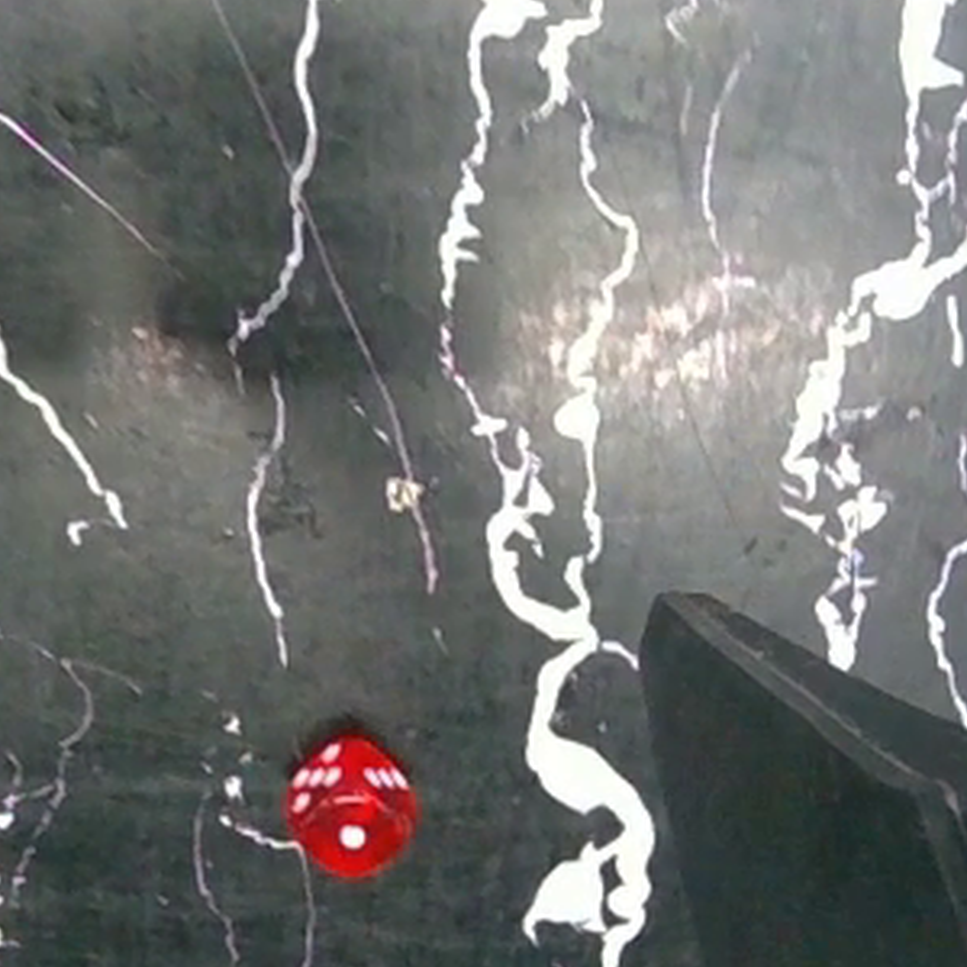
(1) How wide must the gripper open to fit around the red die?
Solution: 2.3 centimeters
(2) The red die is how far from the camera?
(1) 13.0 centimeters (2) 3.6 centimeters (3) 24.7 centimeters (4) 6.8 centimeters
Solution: (3)
